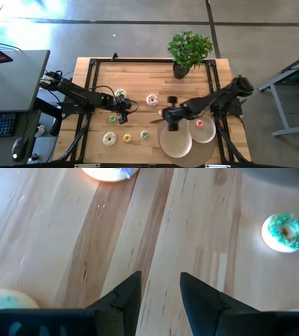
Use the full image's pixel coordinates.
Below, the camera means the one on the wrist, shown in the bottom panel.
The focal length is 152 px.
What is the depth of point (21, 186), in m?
0.184
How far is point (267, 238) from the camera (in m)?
0.191
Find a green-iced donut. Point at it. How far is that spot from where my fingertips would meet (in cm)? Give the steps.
Where the fingertips would meet: at (164, 279), depth ~ 11.0 cm
Green-iced donut: at (281, 233), depth ~ 18.5 cm
Ahead = object depth - fingertip depth = 18.5 - 11.0 = 7.5 cm
Right of the fingertips ~ 15.1 cm
Down from the fingertips ~ -4.4 cm
Distance = sqrt(ahead**2 + right**2 + down**2) = sqrt(7.5**2 + 15.1**2 + (-4.4)**2) = 17.4 cm
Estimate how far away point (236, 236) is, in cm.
19.8
